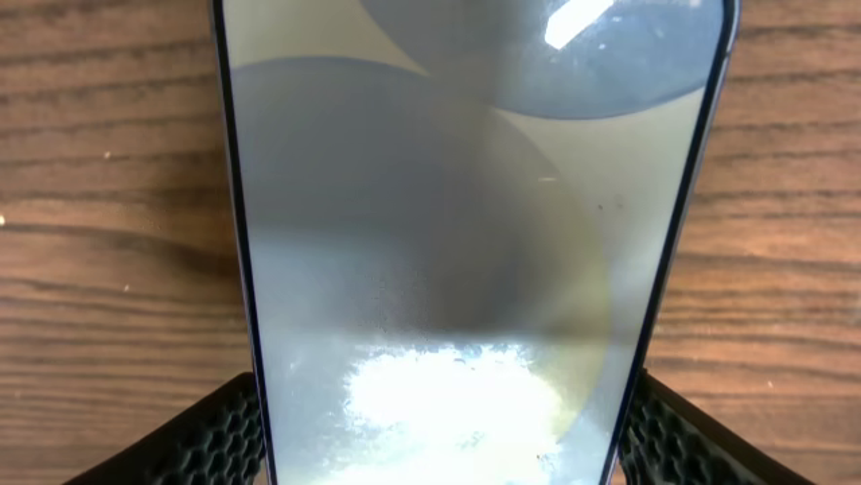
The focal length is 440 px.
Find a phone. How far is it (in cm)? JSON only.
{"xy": [467, 134], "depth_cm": 6.8}
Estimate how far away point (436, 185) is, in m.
0.07
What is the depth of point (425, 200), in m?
0.07
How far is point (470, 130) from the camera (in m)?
0.07
